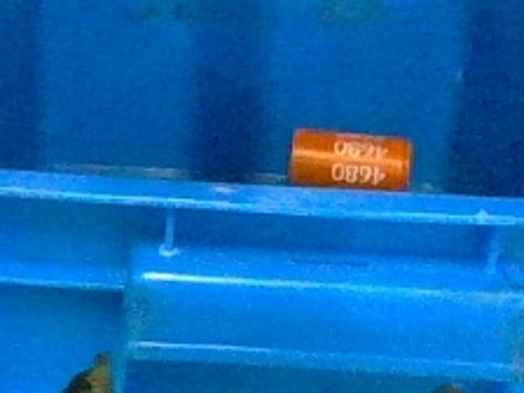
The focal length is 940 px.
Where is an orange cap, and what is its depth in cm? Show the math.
Position in the image: (331, 160)
Edge pixels: (291, 157), (410, 163)
Apparent span = √((410 - 291)² + (163 - 157)²) = 119 px
Real span ≈ 7.7 cm
Depth = focal length × real span / apparent span = 940 × 7.7 / 119 = 60.8 cm
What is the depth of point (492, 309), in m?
0.23
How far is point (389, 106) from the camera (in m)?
0.65
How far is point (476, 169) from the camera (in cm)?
58.5
